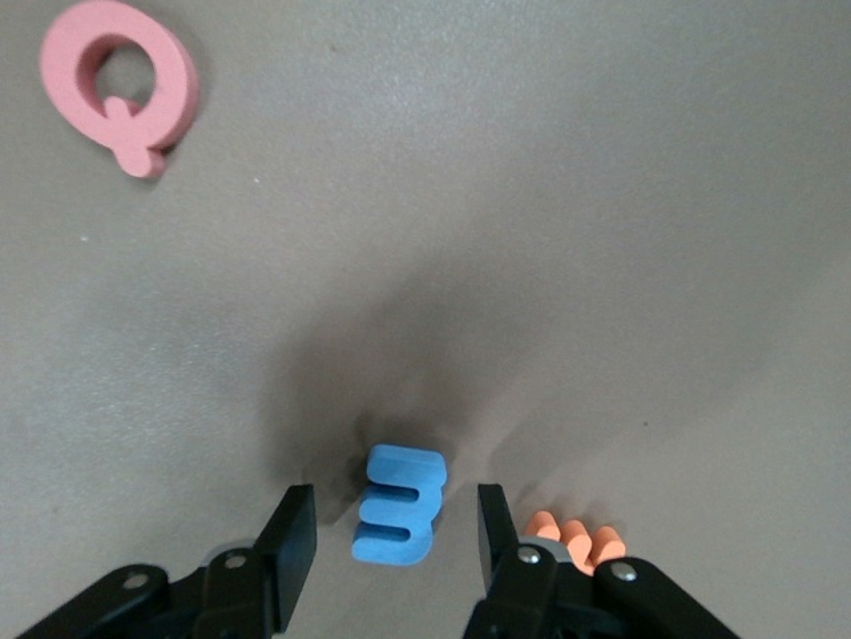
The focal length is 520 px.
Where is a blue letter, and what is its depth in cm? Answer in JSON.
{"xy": [399, 507], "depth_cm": 15.4}
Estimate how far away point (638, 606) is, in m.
0.10
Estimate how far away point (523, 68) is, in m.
0.14
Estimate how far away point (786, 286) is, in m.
0.16
